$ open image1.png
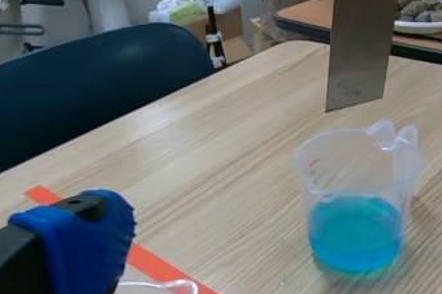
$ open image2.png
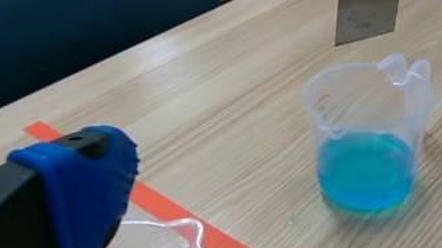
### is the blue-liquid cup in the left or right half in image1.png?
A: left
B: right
B

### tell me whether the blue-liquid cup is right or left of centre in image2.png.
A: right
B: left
A

